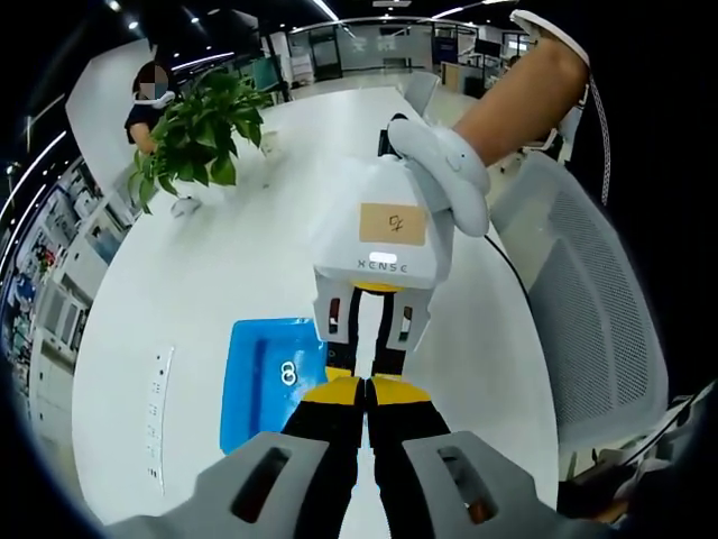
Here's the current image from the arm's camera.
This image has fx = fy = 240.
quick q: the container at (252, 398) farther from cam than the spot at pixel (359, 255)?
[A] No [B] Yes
[B]

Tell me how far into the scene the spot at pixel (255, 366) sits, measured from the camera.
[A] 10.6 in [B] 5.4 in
[A]

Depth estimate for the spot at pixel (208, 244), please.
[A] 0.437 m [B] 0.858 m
[A]

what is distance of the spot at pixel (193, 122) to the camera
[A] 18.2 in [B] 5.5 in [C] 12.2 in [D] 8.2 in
[C]

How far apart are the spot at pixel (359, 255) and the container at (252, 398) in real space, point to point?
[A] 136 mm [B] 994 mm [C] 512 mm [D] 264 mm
[D]

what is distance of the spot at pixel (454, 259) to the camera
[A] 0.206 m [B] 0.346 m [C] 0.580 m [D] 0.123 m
[B]

